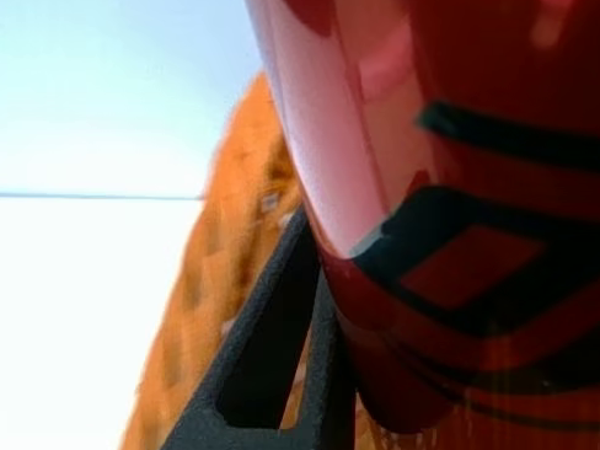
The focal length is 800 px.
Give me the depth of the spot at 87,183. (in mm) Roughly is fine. 287
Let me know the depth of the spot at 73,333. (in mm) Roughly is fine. 272
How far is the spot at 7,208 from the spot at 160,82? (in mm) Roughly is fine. 106
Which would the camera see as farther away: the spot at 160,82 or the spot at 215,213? spot at 160,82
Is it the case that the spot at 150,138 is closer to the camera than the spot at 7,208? Yes
